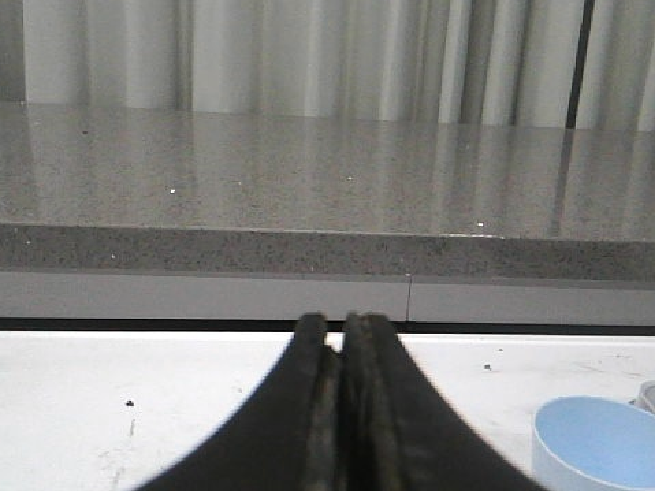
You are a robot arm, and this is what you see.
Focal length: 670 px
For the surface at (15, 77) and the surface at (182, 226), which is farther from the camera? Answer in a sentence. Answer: Comparing the surface at (182, 226) and the surface at (15, 77), the more distant object is the surface at (15, 77).
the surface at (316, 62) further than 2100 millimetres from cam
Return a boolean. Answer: False
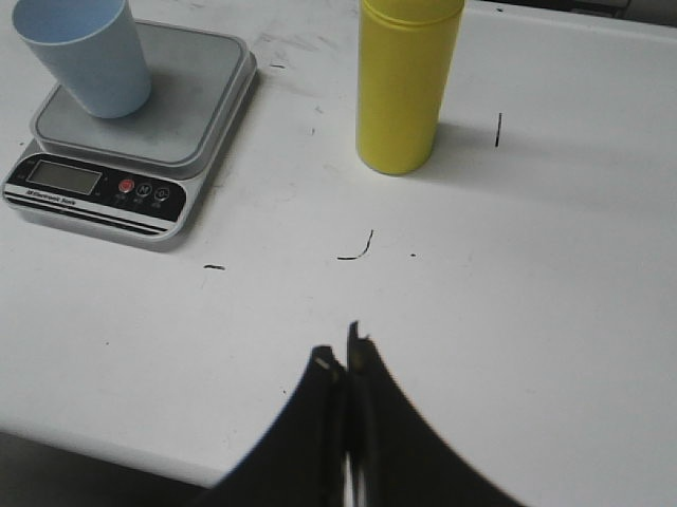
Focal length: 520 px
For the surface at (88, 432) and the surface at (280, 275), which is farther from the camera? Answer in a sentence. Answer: Comparing the surface at (280, 275) and the surface at (88, 432), the more distant object is the surface at (280, 275).
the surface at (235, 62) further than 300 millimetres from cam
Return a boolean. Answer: True
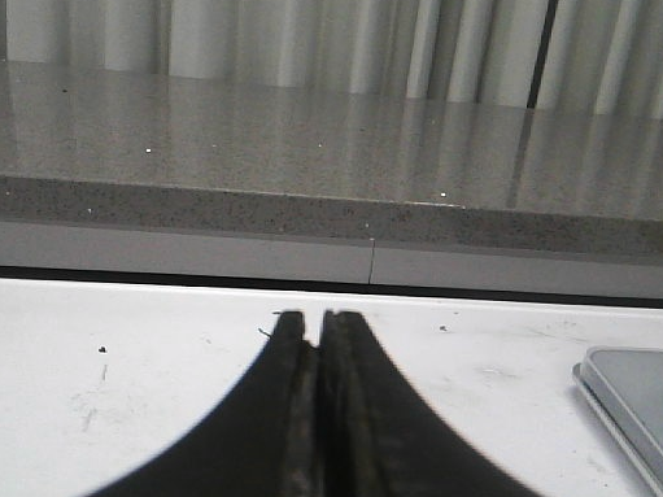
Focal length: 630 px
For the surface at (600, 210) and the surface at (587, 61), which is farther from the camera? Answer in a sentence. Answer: Comparing the surface at (587, 61) and the surface at (600, 210), the more distant object is the surface at (587, 61).
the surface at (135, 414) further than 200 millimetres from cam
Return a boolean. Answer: True
